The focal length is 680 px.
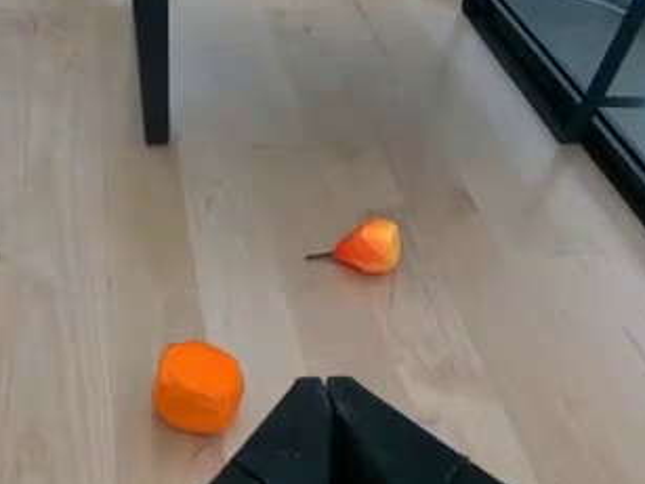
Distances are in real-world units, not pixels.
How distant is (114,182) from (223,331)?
0.130m

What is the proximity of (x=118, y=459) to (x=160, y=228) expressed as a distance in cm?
14.7

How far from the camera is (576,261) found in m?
0.435

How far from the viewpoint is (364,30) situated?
0.612m

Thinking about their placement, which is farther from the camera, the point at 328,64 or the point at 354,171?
the point at 328,64

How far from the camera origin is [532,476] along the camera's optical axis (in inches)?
12.47

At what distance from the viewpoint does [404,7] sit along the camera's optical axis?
65.9cm

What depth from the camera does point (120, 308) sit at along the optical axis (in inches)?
13.37

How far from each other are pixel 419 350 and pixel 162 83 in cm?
21.7

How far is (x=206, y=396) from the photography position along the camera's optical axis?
27.9 cm

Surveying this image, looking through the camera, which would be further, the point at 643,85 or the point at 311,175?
the point at 643,85

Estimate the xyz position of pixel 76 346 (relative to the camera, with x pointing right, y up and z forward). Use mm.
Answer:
(-120, -51, 317)

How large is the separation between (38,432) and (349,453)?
245 mm

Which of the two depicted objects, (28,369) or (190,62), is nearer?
(28,369)

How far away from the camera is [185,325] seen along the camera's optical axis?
340mm

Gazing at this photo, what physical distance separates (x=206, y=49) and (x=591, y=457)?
1.307 ft

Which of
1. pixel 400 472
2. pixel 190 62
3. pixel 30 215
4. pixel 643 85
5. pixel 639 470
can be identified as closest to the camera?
pixel 400 472

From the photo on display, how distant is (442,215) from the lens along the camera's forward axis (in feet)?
1.458

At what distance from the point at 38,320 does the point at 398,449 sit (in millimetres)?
290

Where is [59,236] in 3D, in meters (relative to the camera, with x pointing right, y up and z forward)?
(-0.147, 0.003, 0.368)

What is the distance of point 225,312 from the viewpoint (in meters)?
0.351

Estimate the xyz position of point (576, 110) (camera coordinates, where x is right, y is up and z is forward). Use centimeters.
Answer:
(18.3, 9.5, 52.0)

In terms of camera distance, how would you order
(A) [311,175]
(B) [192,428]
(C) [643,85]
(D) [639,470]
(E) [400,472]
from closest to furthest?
(E) [400,472] → (B) [192,428] → (D) [639,470] → (A) [311,175] → (C) [643,85]
